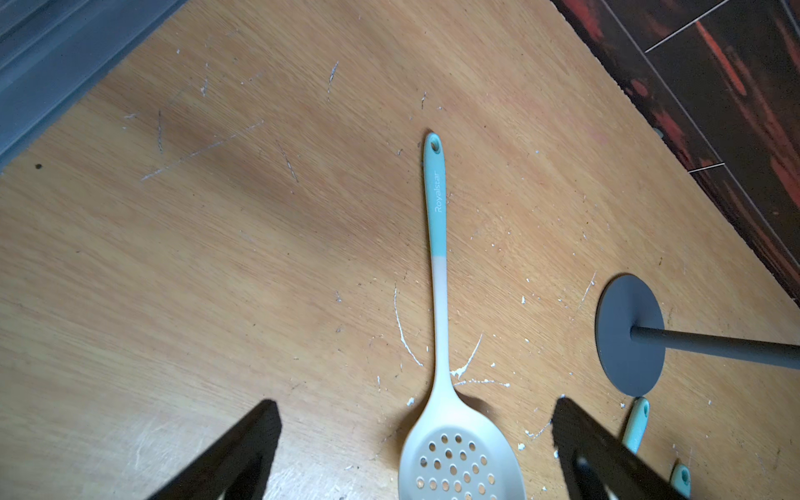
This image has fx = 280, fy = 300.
Along the tool's pointing axis, how far past the tip is the handle seen at (431,153)? Report lengths in inches. Return JSON. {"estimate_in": 7.9}
Left or right: where is the handle seen at (431,153) relative to the jaws? Return JSON. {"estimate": "right"}
How big a vertical shift, in the tool frame, aims the gripper at the handle seen at (431,153)? Report lengths in inches. Return JSON. Positive means up. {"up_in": 1.9}
